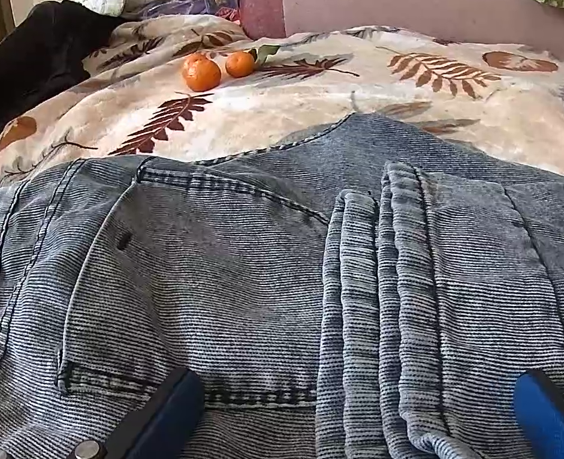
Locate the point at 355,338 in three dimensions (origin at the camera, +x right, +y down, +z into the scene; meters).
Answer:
(0.023, 0.034, 0.110)

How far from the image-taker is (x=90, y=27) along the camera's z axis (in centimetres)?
61.4

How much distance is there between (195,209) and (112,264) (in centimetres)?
5.1

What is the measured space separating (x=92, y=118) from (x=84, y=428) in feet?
1.080

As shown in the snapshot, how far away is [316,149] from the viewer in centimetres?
22.2

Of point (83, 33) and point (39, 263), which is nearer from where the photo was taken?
point (39, 263)

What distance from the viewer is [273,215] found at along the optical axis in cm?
16.5

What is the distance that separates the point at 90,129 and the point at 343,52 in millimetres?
316

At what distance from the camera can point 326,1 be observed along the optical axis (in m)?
0.562

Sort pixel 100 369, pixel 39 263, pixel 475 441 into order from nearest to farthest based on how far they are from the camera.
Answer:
pixel 475 441
pixel 100 369
pixel 39 263

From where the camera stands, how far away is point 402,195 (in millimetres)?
155

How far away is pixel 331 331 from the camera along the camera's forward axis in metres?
0.116

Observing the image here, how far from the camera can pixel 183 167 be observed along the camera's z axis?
0.183 metres

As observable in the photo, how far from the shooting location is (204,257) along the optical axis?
144 mm

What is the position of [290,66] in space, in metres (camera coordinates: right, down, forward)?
(0.003, -0.193, 0.409)

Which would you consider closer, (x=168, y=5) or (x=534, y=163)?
(x=534, y=163)

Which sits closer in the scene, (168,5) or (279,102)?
(279,102)

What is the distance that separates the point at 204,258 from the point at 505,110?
10.89 inches

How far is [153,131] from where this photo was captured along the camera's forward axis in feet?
1.031

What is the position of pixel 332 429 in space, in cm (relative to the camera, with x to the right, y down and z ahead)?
(1.3, 5.8, 9.5)

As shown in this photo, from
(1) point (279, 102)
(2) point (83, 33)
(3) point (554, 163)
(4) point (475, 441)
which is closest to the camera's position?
(4) point (475, 441)

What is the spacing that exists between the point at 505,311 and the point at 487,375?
1.07 inches

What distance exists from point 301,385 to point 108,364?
6.3 cm
